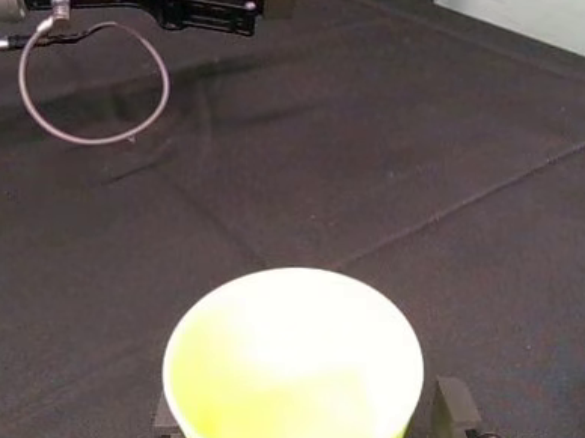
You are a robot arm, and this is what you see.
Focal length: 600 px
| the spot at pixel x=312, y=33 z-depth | 55.0 cm. |
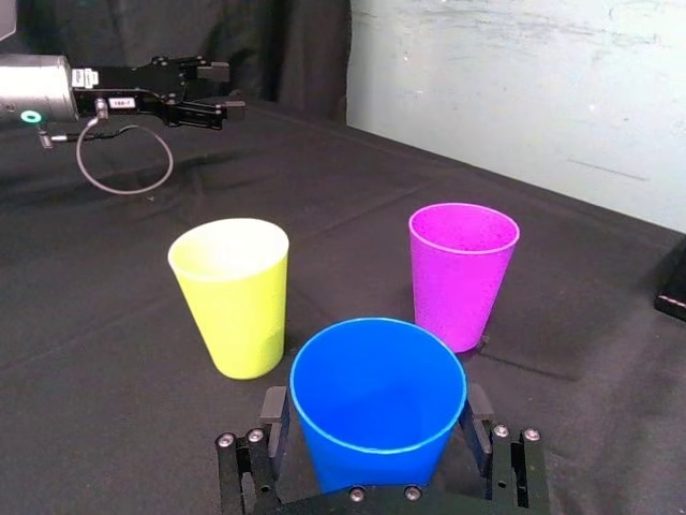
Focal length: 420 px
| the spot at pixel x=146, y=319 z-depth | 30.2 cm. |
